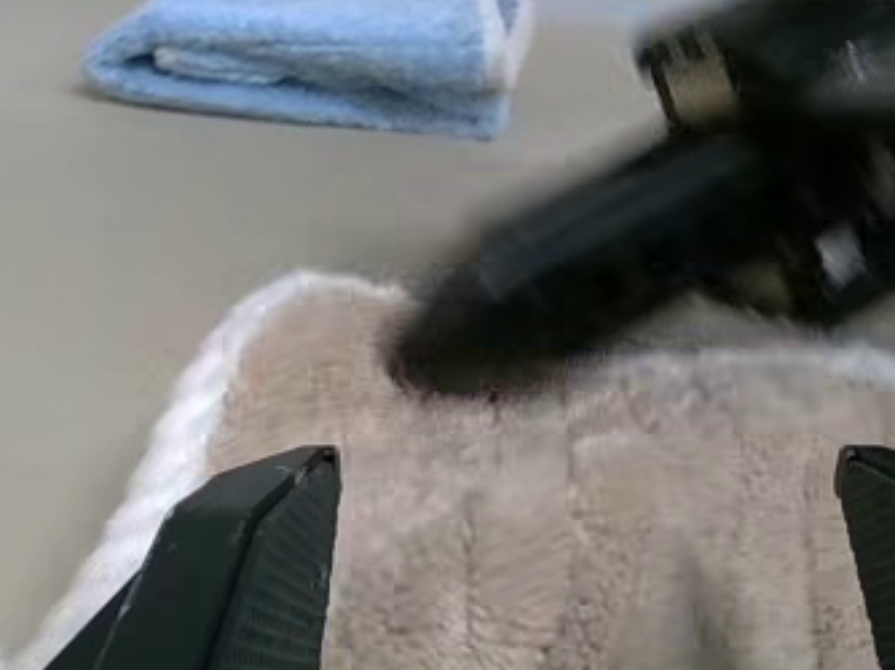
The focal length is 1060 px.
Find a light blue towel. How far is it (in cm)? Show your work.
Pixel: (304, 41)
Edge pixels: (126, 16), (523, 52)
Size in pixels = √((523 − 126)² + (52 − 16)²) = 399 px
True size ≈ 16.5 cm
Distance from the camera = focal length × true size / size in pixels = 1060 × 16.5 / 399 = 43.8 cm
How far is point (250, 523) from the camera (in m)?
0.078
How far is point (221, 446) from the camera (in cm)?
17.0
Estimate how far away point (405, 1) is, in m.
0.434
